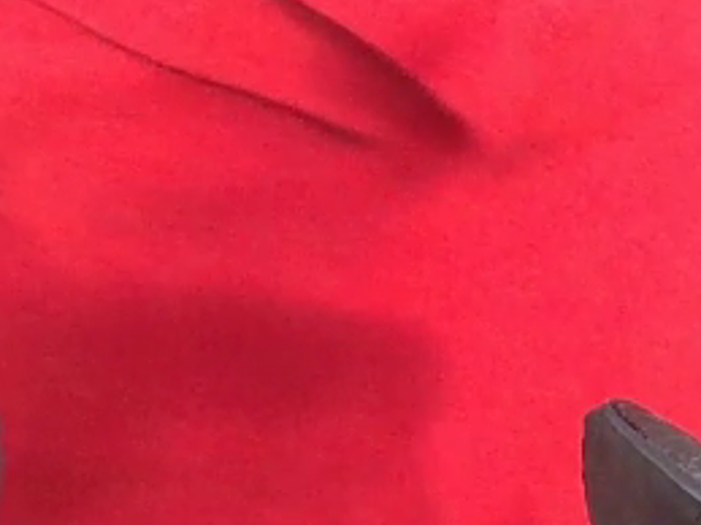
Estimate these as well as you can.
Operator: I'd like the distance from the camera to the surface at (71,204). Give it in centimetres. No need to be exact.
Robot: 17
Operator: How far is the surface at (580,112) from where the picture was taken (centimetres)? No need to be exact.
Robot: 18
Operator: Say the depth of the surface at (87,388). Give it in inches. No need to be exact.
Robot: 7
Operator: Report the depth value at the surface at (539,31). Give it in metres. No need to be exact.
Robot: 0.16
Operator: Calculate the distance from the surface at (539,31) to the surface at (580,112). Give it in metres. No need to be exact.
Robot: 0.02
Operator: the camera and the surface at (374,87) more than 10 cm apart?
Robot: Yes.
